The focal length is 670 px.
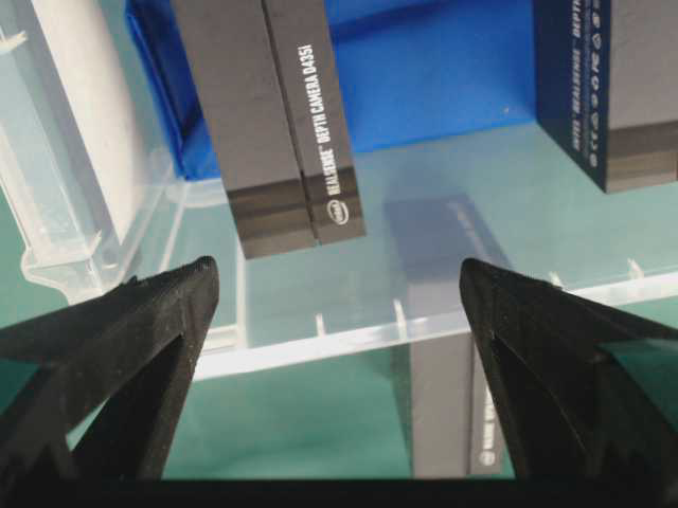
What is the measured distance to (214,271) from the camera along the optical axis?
16.3 centimetres

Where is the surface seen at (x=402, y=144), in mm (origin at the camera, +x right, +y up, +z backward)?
(39, 56, -362)

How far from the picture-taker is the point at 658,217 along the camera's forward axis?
0.926 ft

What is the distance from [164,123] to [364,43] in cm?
10.7

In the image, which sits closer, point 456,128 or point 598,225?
point 598,225

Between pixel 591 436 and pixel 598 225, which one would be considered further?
pixel 598 225

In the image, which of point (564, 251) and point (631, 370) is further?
point (564, 251)

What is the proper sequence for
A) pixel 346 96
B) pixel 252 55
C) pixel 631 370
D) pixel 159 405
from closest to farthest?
pixel 631 370 → pixel 159 405 → pixel 252 55 → pixel 346 96

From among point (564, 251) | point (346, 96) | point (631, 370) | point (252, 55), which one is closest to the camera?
point (631, 370)

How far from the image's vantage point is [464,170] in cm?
33.7

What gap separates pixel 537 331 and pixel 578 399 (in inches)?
0.71

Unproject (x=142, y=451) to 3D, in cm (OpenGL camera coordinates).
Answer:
(-3.5, -3.8, -12.6)

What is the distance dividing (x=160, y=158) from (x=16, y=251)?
0.134m

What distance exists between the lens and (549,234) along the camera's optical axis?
284 mm

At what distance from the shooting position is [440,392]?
1.198 ft

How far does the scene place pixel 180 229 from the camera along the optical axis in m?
0.329

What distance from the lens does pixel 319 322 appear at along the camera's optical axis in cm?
25.7

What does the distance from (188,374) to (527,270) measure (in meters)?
0.162

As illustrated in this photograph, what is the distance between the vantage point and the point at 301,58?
248 millimetres

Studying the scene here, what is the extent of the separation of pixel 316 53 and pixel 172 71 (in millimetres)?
111

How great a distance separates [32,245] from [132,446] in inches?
4.79

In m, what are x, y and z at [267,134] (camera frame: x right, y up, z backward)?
(-0.024, 0.044, -0.262)

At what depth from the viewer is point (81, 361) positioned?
3.91 inches
